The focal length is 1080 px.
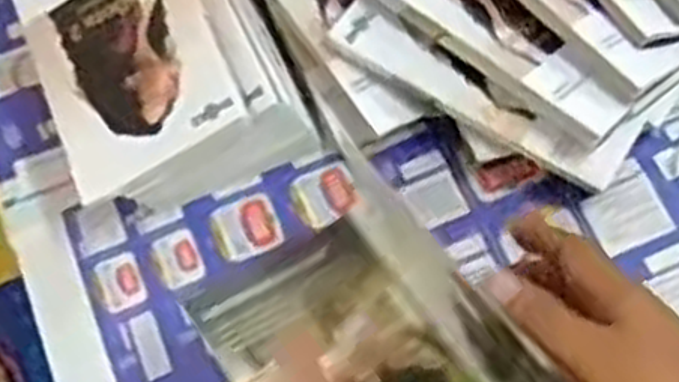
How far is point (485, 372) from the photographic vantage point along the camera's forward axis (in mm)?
534

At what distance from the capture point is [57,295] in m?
0.624

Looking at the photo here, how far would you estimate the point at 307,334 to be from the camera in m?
0.550

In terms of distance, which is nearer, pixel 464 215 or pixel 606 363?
pixel 606 363

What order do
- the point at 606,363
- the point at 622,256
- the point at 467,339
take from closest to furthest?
the point at 606,363
the point at 467,339
the point at 622,256

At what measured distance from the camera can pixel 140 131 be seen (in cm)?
61.1

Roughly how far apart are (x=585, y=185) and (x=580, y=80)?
58 mm

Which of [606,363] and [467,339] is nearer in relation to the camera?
[606,363]

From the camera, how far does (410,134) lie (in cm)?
62.7

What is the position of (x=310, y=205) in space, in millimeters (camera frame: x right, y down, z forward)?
(-16, 8, 632)

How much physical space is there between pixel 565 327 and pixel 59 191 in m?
0.333

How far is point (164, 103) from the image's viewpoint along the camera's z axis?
2.002 feet

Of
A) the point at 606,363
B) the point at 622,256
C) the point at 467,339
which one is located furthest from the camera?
the point at 622,256

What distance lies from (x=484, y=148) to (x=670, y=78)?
0.382 ft

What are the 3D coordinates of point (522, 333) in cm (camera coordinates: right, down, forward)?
(7.8, 6.1, 45.6)

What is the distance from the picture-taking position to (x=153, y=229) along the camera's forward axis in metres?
0.636

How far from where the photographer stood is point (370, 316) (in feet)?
1.817

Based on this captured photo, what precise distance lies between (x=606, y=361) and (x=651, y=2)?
0.817ft

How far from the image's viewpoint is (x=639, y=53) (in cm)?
59.2

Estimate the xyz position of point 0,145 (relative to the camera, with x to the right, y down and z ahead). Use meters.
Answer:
(-0.198, -0.026, 0.676)

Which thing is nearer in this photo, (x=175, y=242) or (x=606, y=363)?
(x=606, y=363)

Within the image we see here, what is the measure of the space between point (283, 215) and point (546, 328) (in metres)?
0.216

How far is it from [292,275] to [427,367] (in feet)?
0.280
